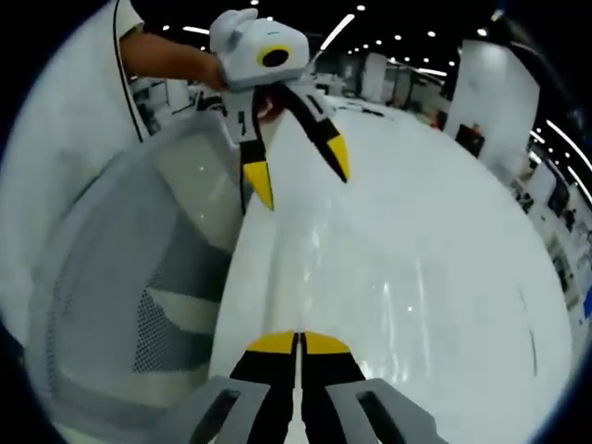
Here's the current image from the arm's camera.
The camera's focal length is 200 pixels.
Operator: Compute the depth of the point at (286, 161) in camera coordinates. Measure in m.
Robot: 0.409m.
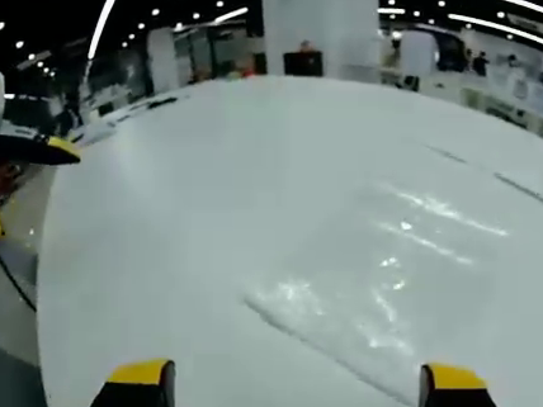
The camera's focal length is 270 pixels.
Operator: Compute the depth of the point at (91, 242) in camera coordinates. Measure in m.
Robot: 0.265m.
